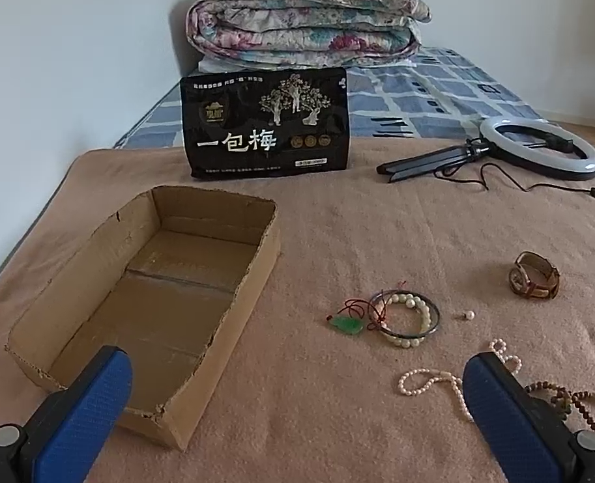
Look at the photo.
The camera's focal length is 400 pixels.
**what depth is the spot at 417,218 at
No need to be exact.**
It's about 0.48 metres away.

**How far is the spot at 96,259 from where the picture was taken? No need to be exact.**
Estimated at 0.37 metres.

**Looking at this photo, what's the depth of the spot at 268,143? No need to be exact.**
Around 0.55 metres.

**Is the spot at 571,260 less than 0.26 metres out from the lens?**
No

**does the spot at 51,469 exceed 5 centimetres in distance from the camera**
Yes

